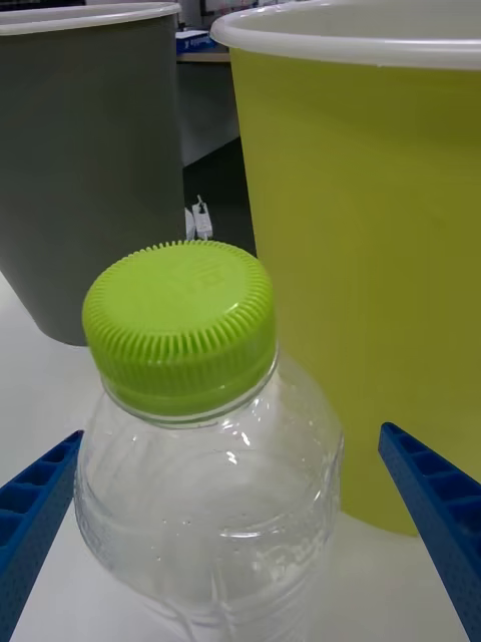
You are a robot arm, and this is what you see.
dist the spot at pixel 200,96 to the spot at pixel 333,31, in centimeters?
279.4 centimeters
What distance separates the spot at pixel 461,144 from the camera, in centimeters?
7.7 centimeters
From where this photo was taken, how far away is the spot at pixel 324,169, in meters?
0.100 meters
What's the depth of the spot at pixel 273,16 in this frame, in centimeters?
17.1 centimeters
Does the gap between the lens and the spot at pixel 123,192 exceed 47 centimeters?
nope
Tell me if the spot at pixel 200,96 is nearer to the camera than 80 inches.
nope
